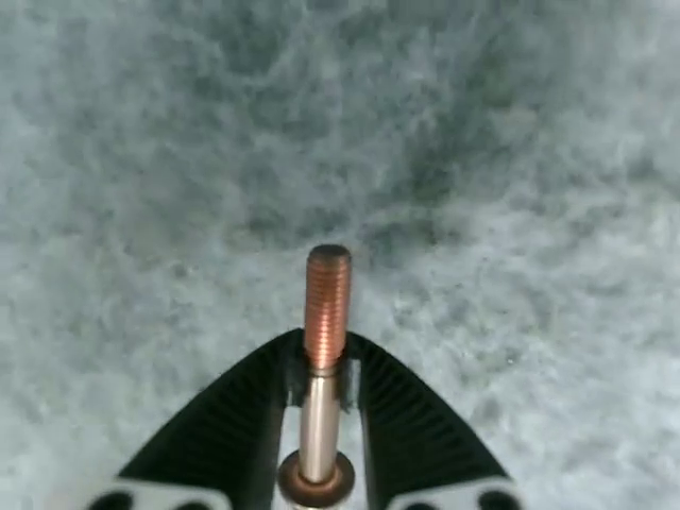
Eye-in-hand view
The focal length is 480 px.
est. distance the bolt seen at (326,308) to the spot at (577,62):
8.6 centimeters
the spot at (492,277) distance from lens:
13.6 centimeters
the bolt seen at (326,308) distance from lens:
10.9 centimeters
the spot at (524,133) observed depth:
12.3 centimeters
